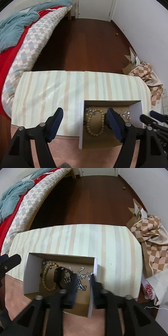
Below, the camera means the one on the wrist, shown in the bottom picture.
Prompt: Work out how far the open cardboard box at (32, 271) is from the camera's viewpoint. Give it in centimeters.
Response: approx. 19 centimeters

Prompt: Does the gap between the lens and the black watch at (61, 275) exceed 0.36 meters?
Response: nope

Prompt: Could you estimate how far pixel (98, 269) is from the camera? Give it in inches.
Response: approx. 8 inches

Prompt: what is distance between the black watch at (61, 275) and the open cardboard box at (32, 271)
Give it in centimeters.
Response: approx. 9 centimeters

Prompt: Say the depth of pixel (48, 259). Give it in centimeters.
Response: approx. 23 centimeters

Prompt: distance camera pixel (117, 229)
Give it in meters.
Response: approx. 0.22 meters

